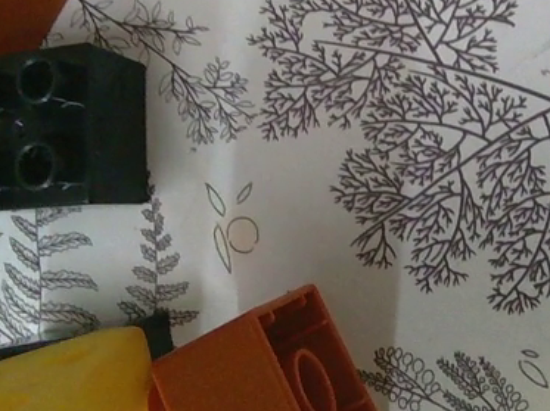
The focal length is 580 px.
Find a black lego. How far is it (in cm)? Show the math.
Pixel: (46, 127)
Endpoints: (41, 49), (49, 207)
Apparent size = sqrt((49 - 41)^2 + (207 - 49)^2) = 158 px
Physical size ≈ 3.1 cm
Distance = focal length * physical size / apparent size = 580 * 3.1 / 158 = 11.4 cm
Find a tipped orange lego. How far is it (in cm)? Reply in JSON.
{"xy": [261, 391], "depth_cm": 8.3}
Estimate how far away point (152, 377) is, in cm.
9.4
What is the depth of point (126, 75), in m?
0.12
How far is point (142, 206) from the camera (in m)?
0.12
